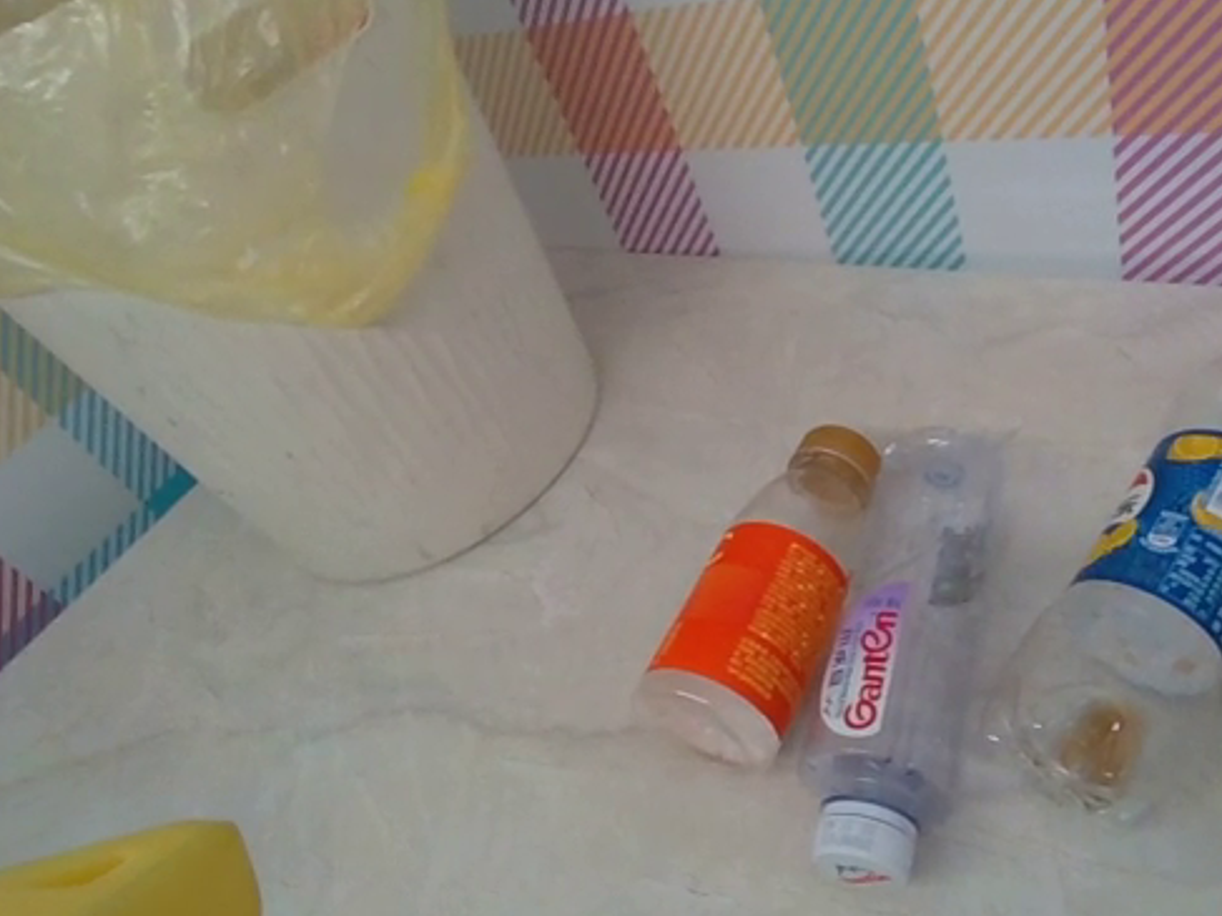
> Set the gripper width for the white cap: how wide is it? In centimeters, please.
~3.1 centimetres
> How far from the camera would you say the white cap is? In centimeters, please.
~31.0 centimetres
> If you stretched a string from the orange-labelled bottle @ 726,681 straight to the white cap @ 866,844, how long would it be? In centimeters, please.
~7.4 centimetres
